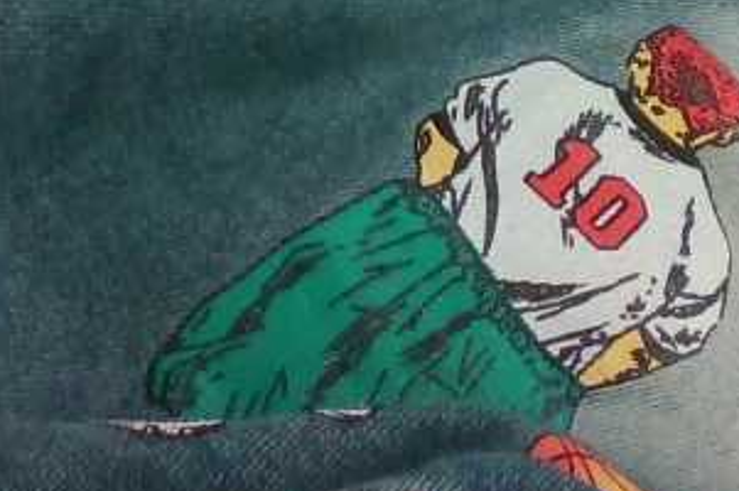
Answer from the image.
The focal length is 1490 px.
camera to the numbered shirt distance pls
Report lengths in centimeters. No need to be exact. Return JSON. Answer: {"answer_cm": 26}
would the numbered shirt be more than 8 centimeters across
Return JSON. Answer: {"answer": false}
